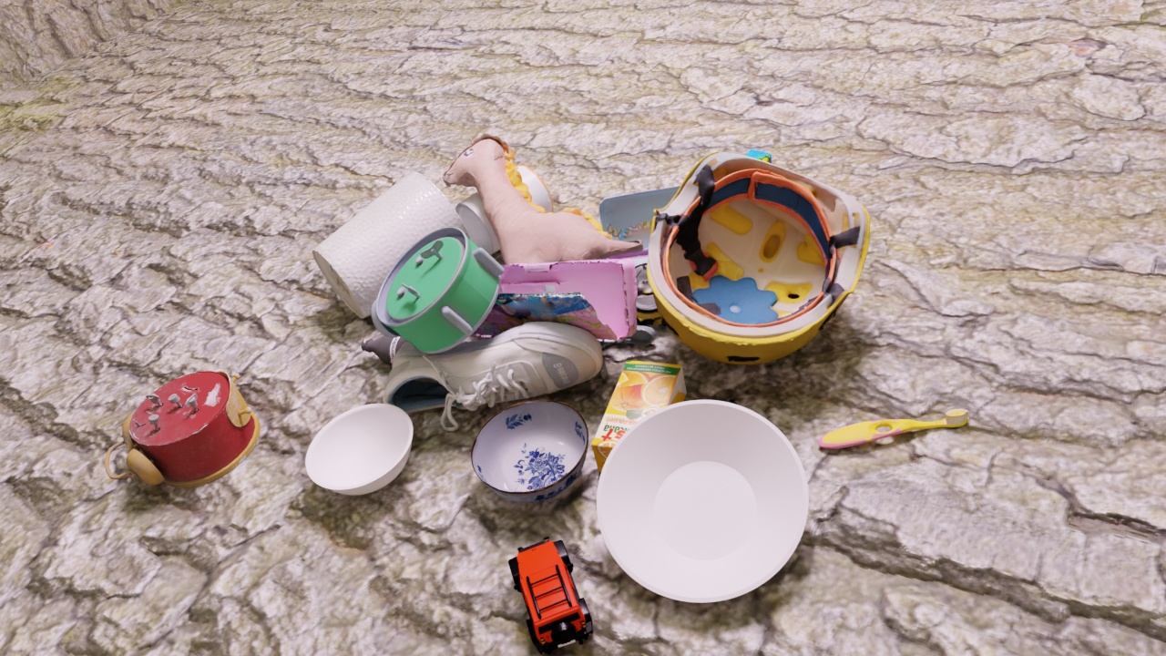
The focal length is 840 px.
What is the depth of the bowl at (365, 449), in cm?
84.0
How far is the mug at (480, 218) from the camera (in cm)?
111.5
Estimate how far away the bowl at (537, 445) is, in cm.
79.1
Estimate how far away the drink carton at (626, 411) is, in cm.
80.7
